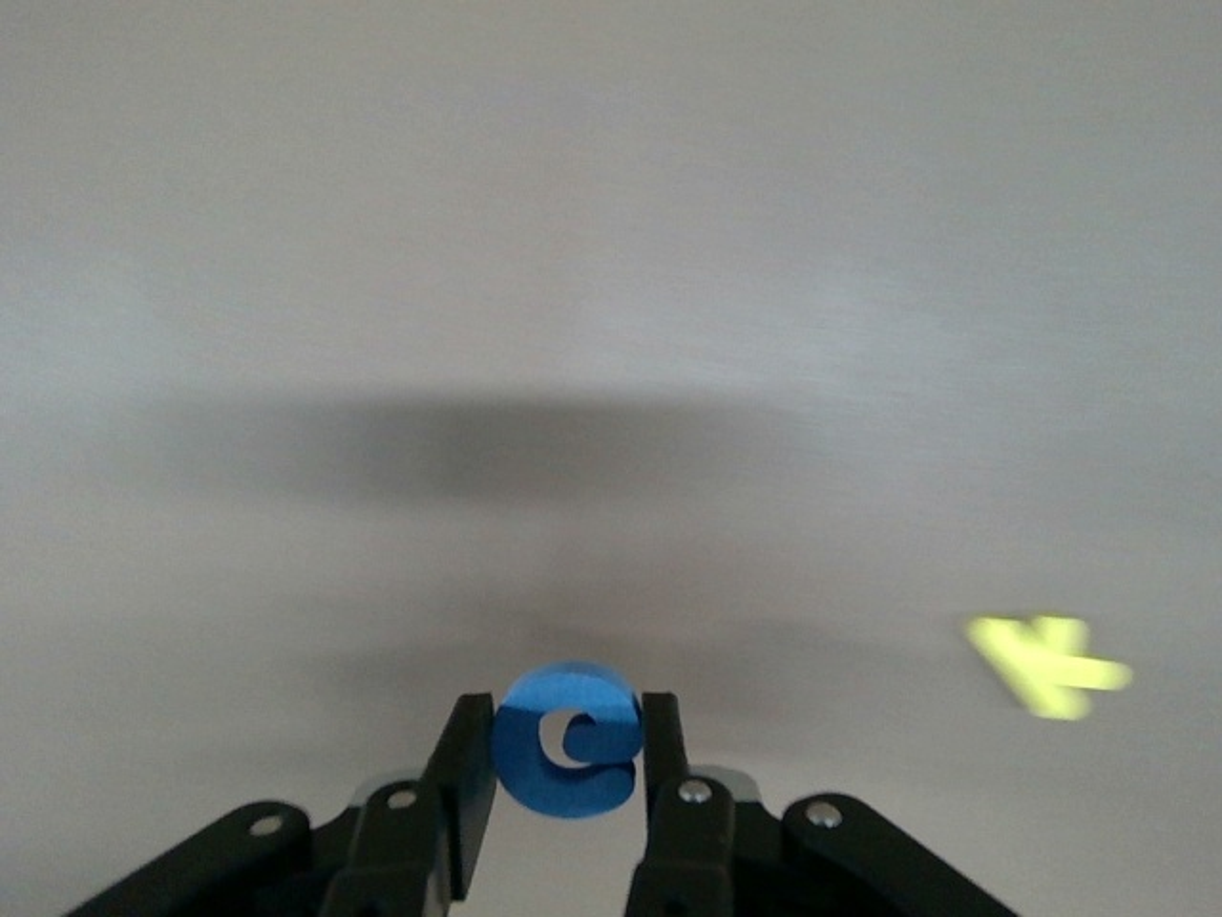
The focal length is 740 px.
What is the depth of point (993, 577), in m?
0.202
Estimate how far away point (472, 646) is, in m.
0.213
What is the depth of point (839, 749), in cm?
20.9
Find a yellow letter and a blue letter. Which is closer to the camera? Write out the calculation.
Yellow letter: pixel (1045, 665), depth: about 19.7 cm
Blue letter: pixel (568, 740), depth: about 14.2 cm
Depths: 14.2 < 19.7
Closer: blue letter
